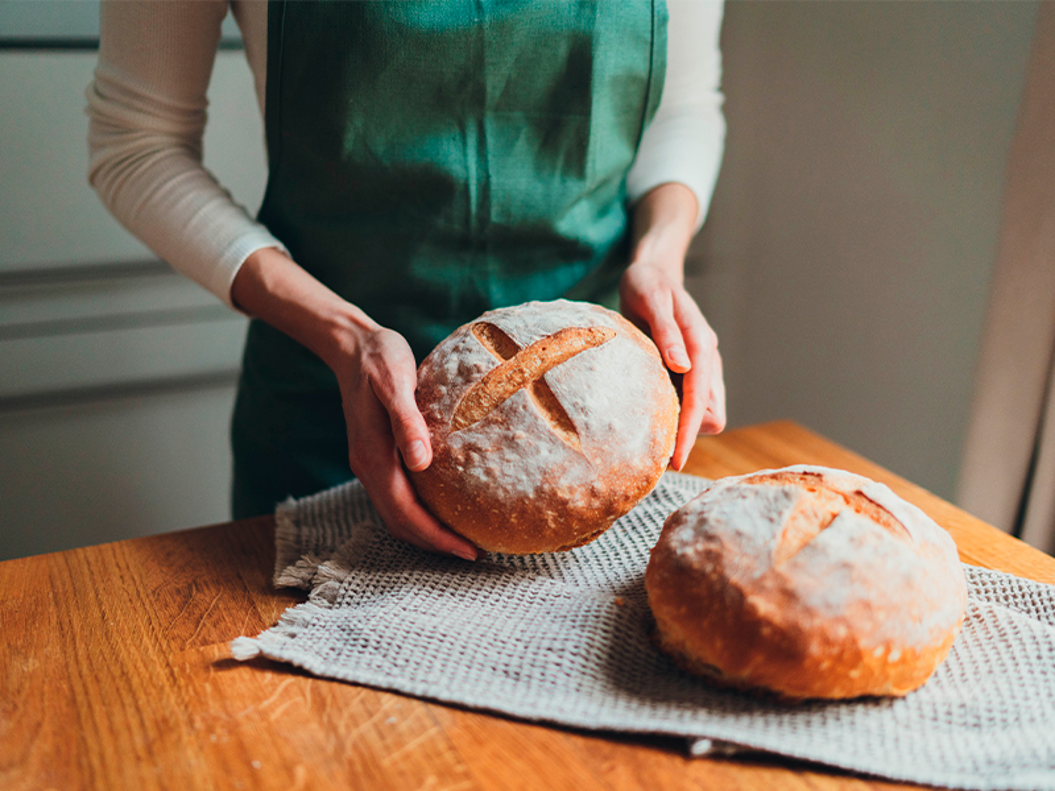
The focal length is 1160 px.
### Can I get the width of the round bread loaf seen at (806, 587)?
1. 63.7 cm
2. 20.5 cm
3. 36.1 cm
2.

